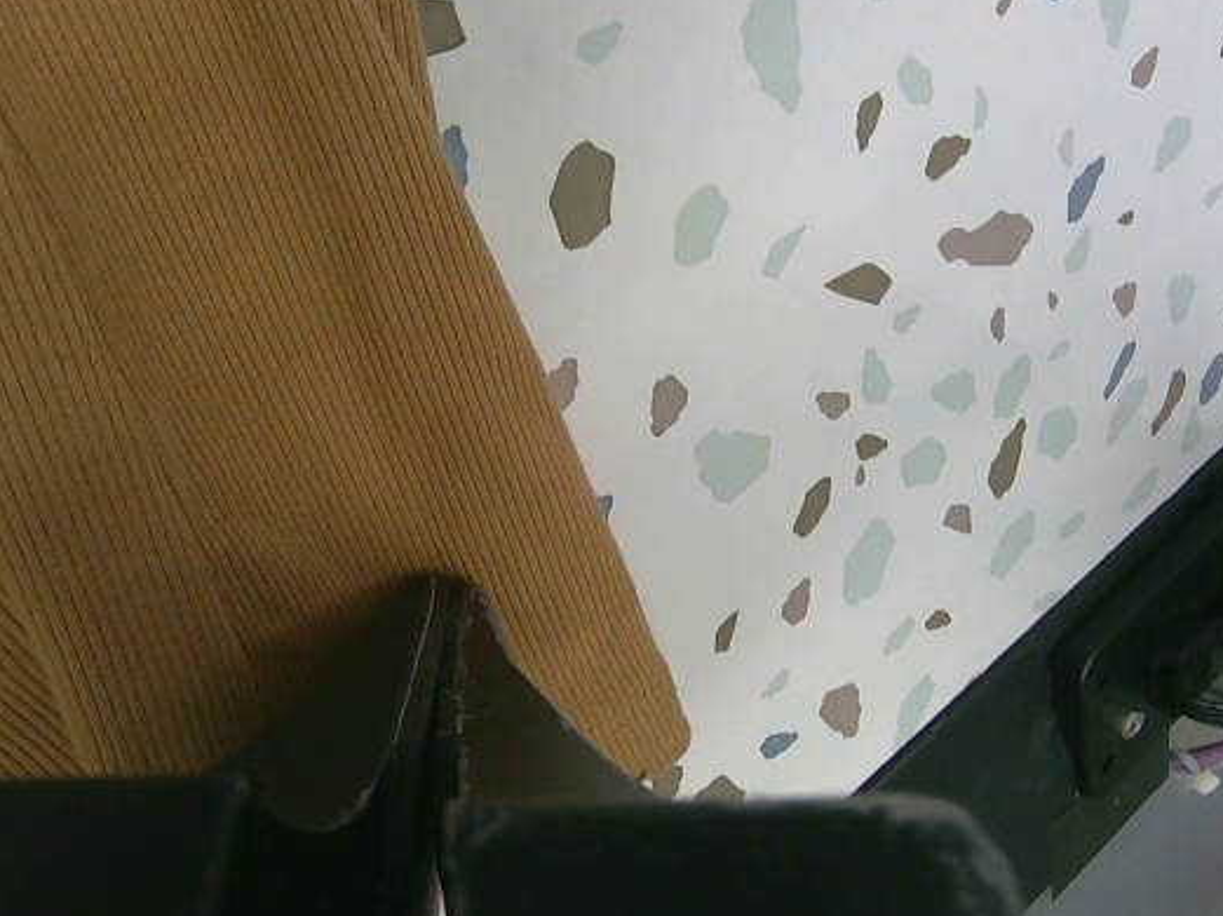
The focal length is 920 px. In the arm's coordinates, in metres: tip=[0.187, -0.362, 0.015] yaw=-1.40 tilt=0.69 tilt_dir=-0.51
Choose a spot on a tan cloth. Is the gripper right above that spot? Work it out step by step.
Tan cloth: at (132, 351)
Where the gripper would land: (436, 586)
Error right in the picture ≈ -0.043 m
Error up in the picture ≈ 0.045 m
Picture right, in the arm's axes = (cos(yaw), sin(yaw)) = (cos(-1.40), sin(-1.40)) = (0.170, -0.985)
Picture up, in the arm's axes = (-sin(yaw), cos(yaw)) = (0.985, 0.170)
Move = error right × picture right + error up × picture up = -0.043 × (0.170, -0.985) + 0.045 × (0.985, 0.170) = (0.037, 0.050) m
Goal = tip + move = (0.187, -0.362) + (0.037, 0.050) = (0.224, -0.312) m
Length of the move = √(0.037² + 0.050²) = 0.062 m
Lined up (within 0.02 m)? 0.062 ≥ 0.02, so no
